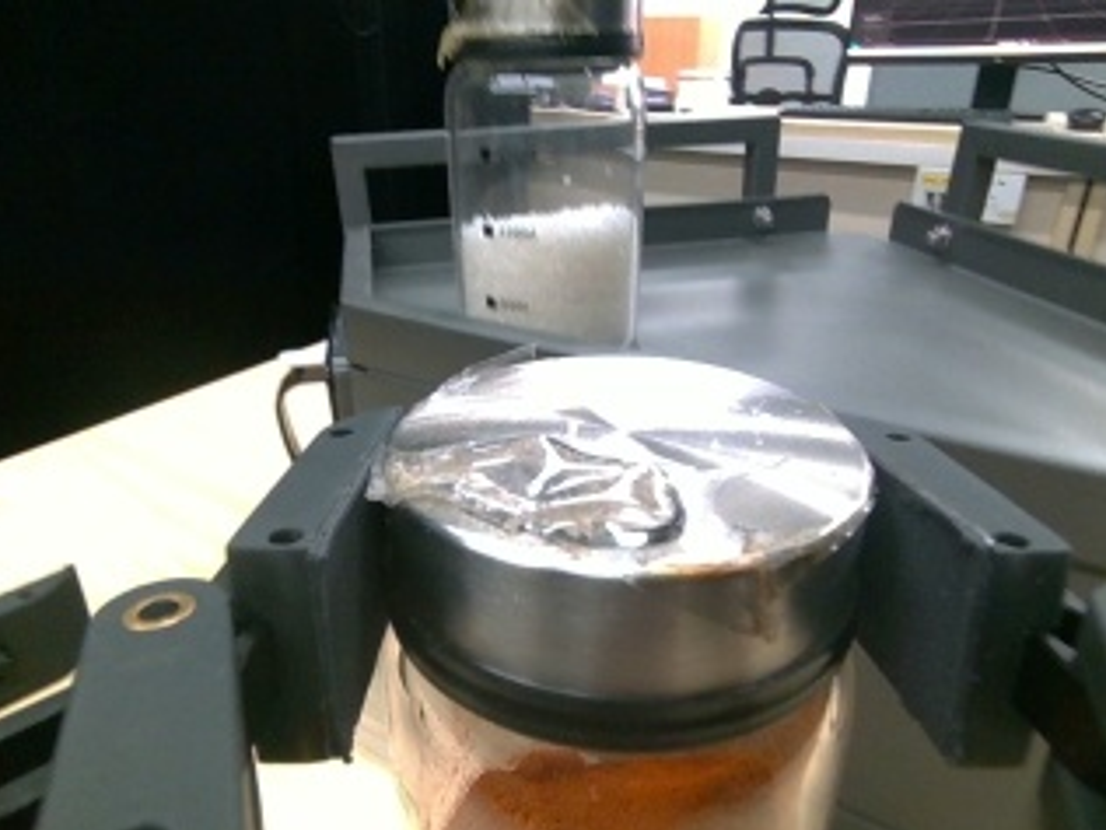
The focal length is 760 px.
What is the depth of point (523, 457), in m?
0.09
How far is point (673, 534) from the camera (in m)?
0.08
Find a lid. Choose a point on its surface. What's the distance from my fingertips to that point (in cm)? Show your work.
Where the fingertips would meet: pixel (602, 478), depth: about 11.2 cm
Lid: pixel (624, 495), depth: about 8.1 cm
Ahead = object depth - fingertip depth = 8.1 - 11.2 = -3.1 cm
Right of the fingertips: about 0.0 cm
Down from the fingertips: about 0.0 cm
Distance = sqrt(ahead^2 + right^2 + down^2) = sqrt((-3.1)^2 + 0.0^2 + 0.0^2) = 3.1 cm
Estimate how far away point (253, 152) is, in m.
1.48
